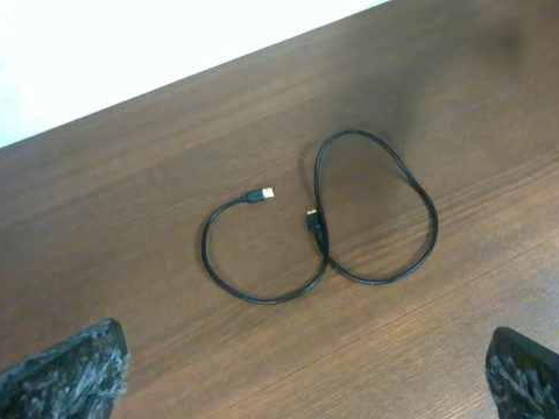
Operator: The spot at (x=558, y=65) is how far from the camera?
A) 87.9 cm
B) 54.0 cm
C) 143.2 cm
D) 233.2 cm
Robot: B)
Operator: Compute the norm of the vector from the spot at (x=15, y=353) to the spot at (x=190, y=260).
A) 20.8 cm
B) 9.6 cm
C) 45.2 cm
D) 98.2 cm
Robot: A)
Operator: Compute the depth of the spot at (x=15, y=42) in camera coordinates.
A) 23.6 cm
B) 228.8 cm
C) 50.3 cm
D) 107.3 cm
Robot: C)
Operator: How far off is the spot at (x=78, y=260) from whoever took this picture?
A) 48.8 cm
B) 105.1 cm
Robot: A)
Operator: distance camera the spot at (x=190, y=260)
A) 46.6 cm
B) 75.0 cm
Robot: A)
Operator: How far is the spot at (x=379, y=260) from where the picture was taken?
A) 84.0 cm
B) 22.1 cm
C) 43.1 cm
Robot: C)
